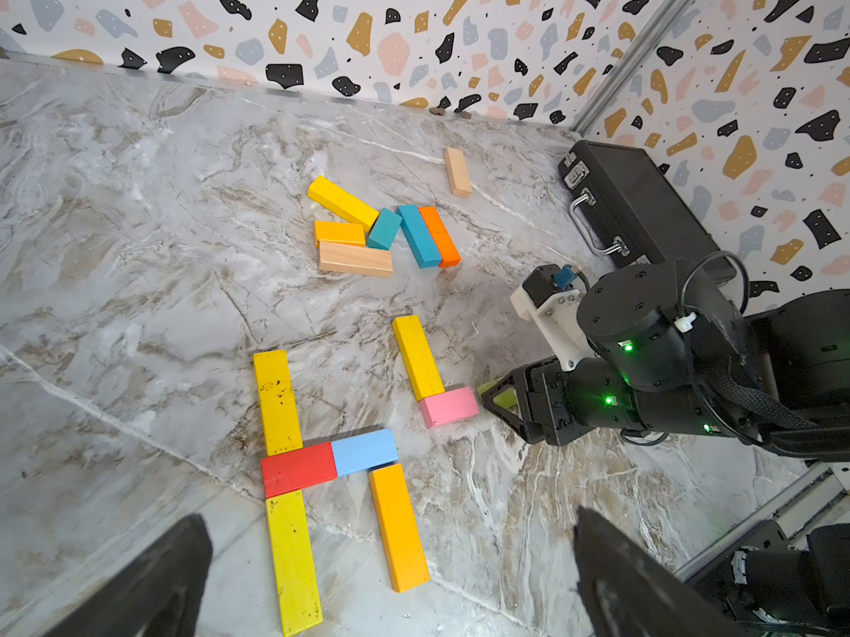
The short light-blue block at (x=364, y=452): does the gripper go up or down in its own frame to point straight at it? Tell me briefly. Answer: The gripper should go down.
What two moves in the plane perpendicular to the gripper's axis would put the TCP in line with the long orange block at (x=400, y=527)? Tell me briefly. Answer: Move the gripper 0.9 cm right and 20.3 cm down.
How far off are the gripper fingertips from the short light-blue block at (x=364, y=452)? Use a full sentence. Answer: From the fingertips, the distance to the short light-blue block at (x=364, y=452) comes to 24.9 cm.
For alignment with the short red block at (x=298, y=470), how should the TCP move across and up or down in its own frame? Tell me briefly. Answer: It's 7.7 cm left and 15.7 cm down.
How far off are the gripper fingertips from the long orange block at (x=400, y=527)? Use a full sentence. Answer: From the fingertips, the distance to the long orange block at (x=400, y=527) comes to 25.0 cm.
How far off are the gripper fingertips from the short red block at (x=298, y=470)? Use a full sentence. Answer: From the fingertips, the distance to the short red block at (x=298, y=470) comes to 23.9 cm.
